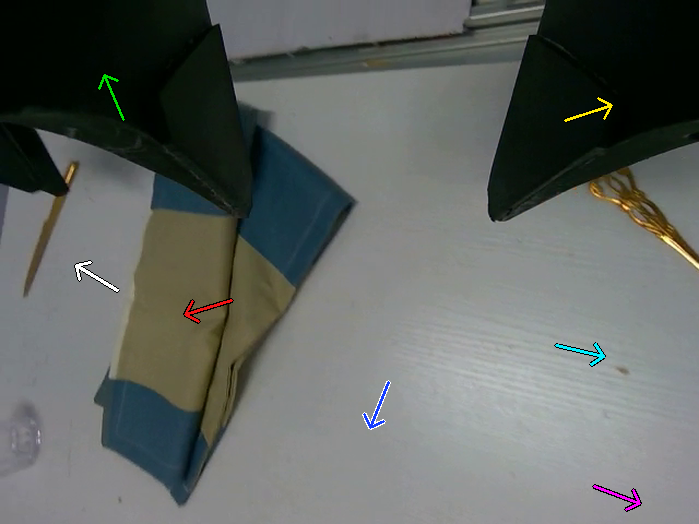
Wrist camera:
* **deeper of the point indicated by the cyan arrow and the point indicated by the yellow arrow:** point indicated by the cyan arrow
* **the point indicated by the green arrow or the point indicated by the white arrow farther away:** point indicated by the white arrow
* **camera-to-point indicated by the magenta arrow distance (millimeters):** 259
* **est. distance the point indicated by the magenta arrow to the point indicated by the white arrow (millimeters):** 644
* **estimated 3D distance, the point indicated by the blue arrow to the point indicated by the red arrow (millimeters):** 232
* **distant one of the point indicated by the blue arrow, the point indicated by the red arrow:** point indicated by the red arrow
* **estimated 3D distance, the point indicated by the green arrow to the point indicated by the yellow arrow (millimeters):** 86
